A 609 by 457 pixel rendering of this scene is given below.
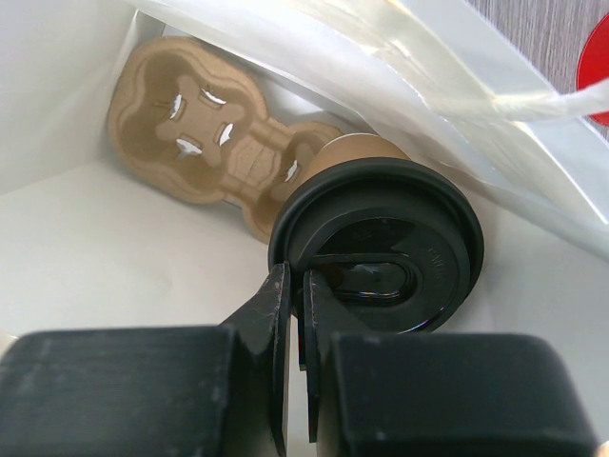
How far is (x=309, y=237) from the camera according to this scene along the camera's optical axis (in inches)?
5.29

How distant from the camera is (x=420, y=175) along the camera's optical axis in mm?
134

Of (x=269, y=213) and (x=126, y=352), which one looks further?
(x=269, y=213)

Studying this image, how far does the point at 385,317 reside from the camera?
149 millimetres

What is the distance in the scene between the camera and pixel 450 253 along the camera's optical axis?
13.7 cm

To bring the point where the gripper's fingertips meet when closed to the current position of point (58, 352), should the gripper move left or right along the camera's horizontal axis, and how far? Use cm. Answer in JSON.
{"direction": "left", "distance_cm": 1.9}

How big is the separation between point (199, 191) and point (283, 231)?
0.201 m

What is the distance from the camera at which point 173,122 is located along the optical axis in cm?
31.0

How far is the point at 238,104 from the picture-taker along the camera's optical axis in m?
0.308

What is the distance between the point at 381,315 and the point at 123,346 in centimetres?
12.7

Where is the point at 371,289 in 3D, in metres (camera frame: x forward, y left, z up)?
(0.148, -0.026, -0.025)

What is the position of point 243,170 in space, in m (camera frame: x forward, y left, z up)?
(0.327, 0.055, 0.050)

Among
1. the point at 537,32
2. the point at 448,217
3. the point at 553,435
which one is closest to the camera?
the point at 553,435

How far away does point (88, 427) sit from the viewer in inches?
1.14

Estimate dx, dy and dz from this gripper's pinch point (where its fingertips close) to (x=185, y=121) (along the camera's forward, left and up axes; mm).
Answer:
(162, 98, 107)

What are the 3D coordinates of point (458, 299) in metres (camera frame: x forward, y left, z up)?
(0.146, -0.060, -0.028)

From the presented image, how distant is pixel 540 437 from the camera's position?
2.9cm

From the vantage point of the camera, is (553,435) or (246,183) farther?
(246,183)

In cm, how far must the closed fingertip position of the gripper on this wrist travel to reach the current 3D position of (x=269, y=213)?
19.6

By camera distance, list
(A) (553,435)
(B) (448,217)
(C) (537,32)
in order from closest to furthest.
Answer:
1. (A) (553,435)
2. (B) (448,217)
3. (C) (537,32)

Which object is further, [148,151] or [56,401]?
[148,151]

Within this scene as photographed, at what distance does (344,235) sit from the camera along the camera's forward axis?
13.7 cm

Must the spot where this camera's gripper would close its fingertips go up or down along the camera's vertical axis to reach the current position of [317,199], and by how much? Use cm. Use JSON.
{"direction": "up", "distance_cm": 2.9}

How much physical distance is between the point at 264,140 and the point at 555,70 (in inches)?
9.90

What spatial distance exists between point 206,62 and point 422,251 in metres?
0.244

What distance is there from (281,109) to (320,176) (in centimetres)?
19.2

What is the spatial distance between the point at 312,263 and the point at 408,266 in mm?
36
